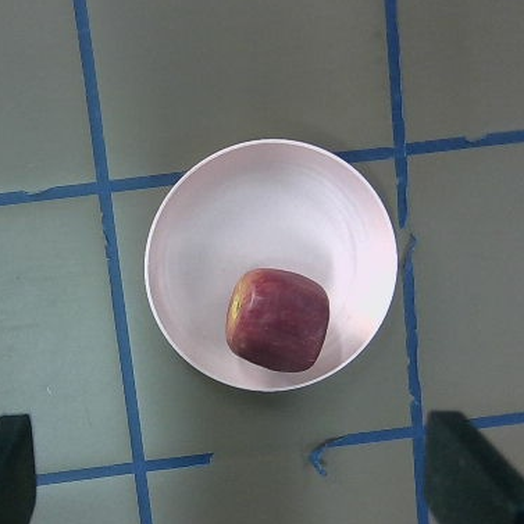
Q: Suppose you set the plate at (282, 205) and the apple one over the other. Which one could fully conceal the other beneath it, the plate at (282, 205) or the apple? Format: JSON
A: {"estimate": "the plate"}
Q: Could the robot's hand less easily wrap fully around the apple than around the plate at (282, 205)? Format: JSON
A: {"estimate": "no"}
